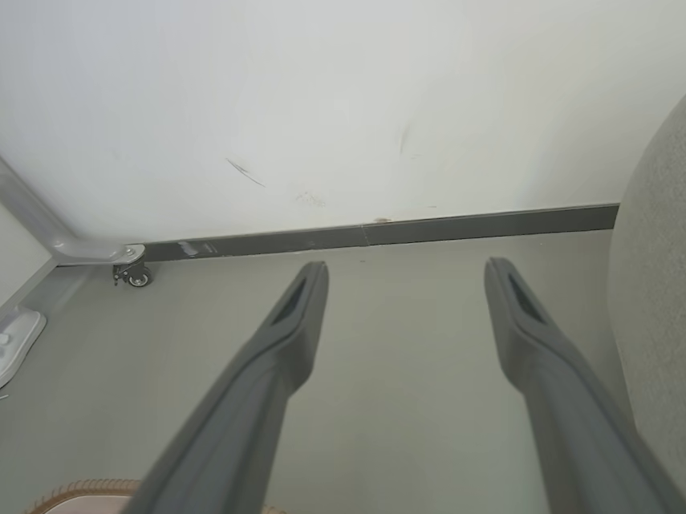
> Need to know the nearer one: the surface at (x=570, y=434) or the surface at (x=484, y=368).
the surface at (x=570, y=434)
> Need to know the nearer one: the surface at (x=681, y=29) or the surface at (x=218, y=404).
the surface at (x=218, y=404)
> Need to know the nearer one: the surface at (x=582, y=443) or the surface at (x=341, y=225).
the surface at (x=582, y=443)
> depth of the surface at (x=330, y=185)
61.2 cm
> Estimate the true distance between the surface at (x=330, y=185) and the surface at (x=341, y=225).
8.1 cm
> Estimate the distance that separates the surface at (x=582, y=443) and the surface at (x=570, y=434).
0.2 cm
